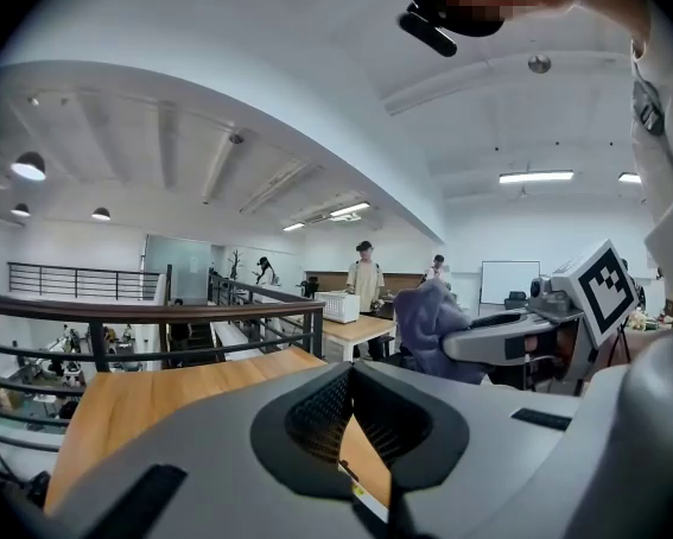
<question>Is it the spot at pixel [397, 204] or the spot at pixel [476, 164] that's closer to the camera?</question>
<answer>The spot at pixel [397, 204]</answer>
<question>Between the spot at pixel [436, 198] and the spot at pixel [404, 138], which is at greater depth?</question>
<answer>The spot at pixel [436, 198]</answer>
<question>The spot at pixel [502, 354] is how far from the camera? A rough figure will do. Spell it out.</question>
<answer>Ten centimetres</answer>
